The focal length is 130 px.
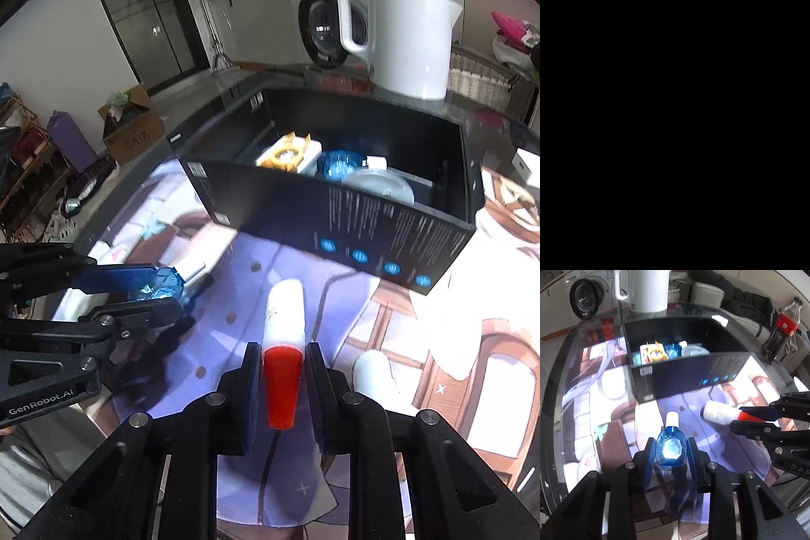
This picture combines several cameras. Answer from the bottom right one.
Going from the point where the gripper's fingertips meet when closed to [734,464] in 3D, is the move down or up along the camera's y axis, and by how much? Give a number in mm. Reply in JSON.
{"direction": "down", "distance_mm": 44}

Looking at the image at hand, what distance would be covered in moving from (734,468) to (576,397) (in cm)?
26.8

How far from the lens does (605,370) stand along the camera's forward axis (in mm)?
199

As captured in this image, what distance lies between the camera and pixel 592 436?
0.143 meters

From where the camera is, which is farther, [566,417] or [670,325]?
[670,325]

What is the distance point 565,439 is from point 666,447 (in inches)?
6.17

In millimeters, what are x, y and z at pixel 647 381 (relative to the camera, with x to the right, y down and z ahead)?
(-30, -26, 140)

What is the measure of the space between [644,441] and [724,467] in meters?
0.105

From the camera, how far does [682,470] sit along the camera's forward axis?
5.50 inches

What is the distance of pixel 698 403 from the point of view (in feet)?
0.620

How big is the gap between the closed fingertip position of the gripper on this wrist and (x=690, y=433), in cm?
4.2

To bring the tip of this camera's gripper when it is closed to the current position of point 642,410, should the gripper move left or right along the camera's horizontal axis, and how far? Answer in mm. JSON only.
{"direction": "left", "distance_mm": 41}

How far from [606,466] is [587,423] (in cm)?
6.7

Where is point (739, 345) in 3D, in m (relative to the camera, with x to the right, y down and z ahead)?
(0.106, -0.098, 0.173)

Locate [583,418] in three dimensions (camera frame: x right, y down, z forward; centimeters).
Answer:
(-13.4, 1.9, 15.3)

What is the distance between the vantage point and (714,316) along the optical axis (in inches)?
13.61

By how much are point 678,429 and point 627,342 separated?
0.385 feet

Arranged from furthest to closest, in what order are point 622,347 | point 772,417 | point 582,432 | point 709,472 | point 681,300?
point 681,300 → point 622,347 → point 582,432 → point 772,417 → point 709,472

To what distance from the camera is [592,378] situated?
7.44 inches

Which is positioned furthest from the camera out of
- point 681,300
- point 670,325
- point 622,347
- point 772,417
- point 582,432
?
point 681,300

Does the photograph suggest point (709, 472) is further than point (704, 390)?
No

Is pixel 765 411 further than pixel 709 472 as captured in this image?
Yes

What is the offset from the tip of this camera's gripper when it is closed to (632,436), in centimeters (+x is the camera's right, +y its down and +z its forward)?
(-5.0, 0.1, 2.3)

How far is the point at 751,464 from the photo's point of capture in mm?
149

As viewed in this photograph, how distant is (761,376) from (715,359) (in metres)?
0.187

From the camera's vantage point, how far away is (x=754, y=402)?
206mm

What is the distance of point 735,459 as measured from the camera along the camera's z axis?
0.500 ft
